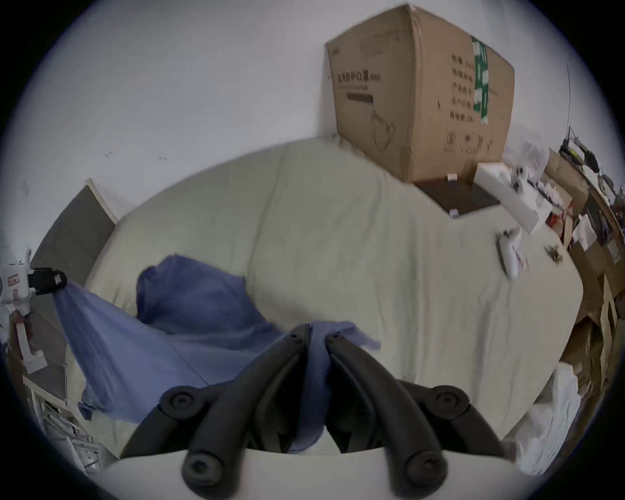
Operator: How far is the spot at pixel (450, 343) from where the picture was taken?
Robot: Roughly 7.6 in.
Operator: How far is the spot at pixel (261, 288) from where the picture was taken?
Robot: Roughly 11.8 in.
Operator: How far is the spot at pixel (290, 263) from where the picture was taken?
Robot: Roughly 12.9 in.
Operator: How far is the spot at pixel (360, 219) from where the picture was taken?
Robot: Roughly 14.7 in.
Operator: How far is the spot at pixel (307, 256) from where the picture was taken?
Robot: Roughly 13.0 in.
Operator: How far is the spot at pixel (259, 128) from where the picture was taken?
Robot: Roughly 29.5 in.
